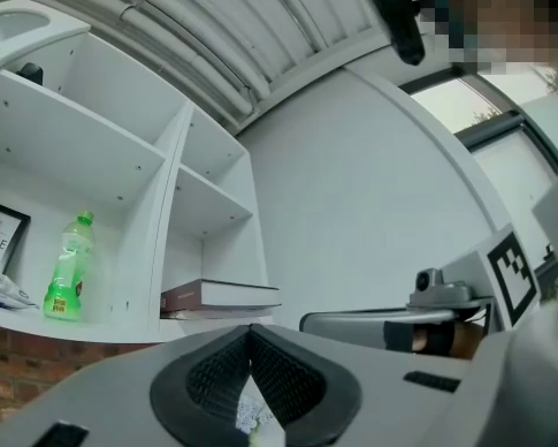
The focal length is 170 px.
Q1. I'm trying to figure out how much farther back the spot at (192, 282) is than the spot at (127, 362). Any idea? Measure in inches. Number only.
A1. 5

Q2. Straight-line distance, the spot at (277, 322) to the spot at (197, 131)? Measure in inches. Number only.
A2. 32

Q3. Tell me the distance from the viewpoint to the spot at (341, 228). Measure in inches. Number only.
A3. 28

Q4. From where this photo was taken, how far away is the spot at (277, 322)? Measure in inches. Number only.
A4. 27

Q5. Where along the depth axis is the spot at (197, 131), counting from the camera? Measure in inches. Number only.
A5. 21

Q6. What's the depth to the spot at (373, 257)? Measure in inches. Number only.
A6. 24

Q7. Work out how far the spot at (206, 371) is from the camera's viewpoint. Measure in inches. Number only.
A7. 2

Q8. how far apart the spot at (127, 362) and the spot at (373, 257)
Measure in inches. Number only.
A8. 28

